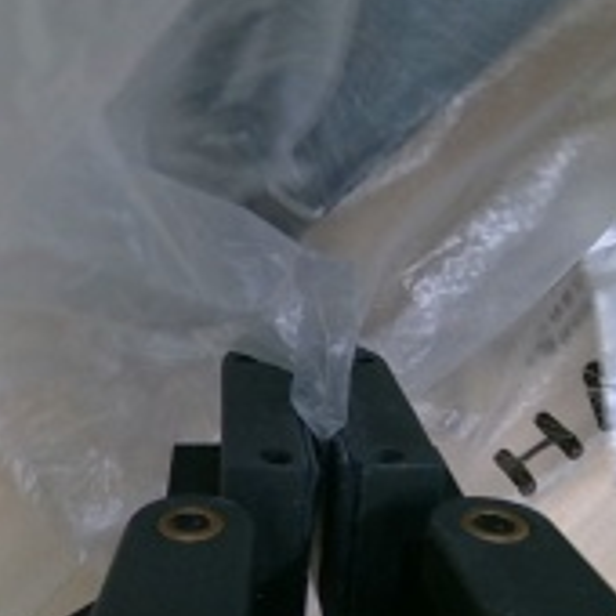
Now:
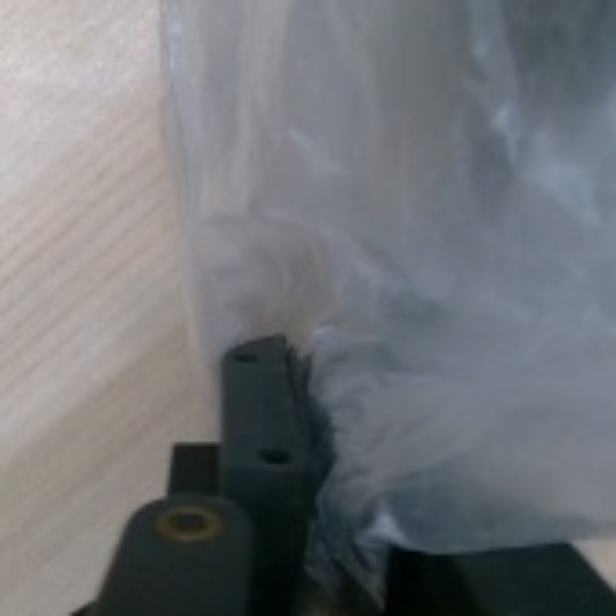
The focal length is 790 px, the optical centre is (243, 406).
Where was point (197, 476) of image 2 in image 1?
on the gripper
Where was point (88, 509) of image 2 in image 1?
out of view
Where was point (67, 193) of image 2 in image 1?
out of view
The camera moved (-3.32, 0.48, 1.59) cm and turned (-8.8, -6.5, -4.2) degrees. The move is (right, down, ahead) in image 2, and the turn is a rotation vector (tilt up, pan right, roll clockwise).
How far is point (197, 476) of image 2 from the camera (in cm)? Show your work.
Same point in image 1: it moves with the camera, so can't triangulate
Depth ≈ 9.1 cm
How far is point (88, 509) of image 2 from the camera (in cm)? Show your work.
Same point in image 1: out of view, so can't triangulate
Depth ≈ 11.7 cm
